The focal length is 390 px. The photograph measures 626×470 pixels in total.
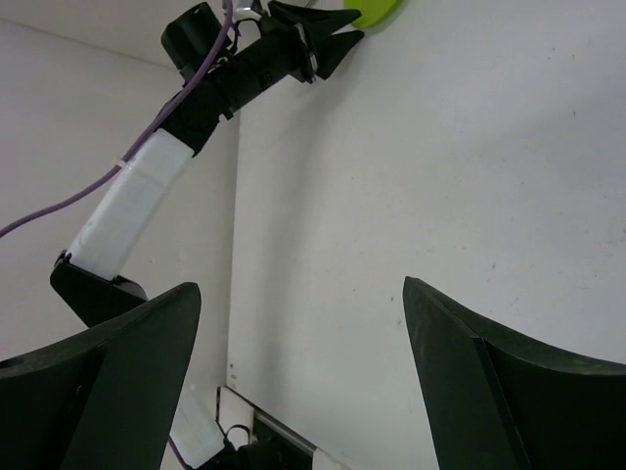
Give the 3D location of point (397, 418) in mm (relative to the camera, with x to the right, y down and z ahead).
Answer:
(86, 187, 399)

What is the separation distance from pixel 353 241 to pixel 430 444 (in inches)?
9.44

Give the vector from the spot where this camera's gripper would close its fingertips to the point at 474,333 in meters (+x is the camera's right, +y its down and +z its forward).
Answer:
(0.042, 0.003, -0.060)

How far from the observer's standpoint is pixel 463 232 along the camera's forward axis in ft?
1.155

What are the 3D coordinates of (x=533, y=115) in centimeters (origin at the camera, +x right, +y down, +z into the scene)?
(17.4, -9.8, 30.5)

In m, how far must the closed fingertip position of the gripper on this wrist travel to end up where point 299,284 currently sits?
0.459

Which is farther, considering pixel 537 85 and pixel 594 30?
pixel 537 85

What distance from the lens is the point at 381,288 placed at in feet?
1.444

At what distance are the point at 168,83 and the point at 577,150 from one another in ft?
2.845

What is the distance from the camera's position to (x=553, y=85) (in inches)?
11.57

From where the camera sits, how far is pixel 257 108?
0.840m

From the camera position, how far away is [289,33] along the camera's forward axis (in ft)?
1.563

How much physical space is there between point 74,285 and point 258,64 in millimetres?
323

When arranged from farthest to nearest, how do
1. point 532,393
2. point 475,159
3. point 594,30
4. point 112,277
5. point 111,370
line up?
point 112,277
point 475,159
point 594,30
point 111,370
point 532,393

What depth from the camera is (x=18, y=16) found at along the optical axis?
746 millimetres

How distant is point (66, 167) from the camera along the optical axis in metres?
0.772

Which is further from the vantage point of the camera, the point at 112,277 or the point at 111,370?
the point at 112,277

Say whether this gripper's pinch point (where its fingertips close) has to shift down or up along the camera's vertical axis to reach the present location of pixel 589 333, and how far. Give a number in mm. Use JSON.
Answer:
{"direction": "down", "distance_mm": 45}

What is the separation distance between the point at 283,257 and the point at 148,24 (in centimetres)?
55.1

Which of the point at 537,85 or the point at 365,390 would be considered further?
the point at 365,390

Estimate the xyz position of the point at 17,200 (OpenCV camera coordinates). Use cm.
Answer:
(-56.6, -7.1, 72.6)

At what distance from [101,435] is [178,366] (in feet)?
0.145

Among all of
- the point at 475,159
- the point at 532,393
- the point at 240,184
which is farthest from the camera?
the point at 240,184

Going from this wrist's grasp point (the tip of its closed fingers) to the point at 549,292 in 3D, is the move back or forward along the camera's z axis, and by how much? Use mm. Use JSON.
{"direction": "forward", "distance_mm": 132}

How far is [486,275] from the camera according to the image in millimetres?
327

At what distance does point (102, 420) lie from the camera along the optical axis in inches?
3.18

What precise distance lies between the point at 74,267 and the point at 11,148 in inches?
20.14
